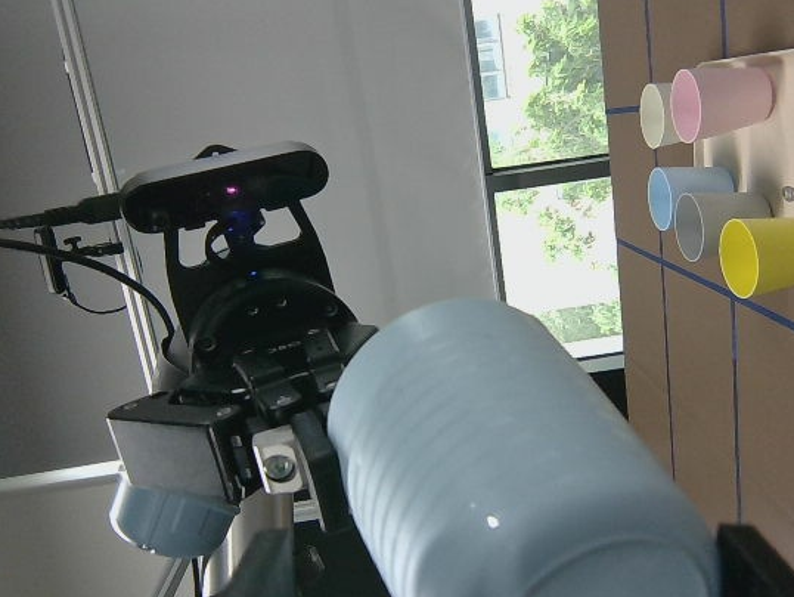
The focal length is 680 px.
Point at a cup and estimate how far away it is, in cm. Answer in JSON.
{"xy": [768, 253], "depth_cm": 61.6}
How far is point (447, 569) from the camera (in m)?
0.121
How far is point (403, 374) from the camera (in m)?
0.164
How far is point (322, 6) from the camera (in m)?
1.596
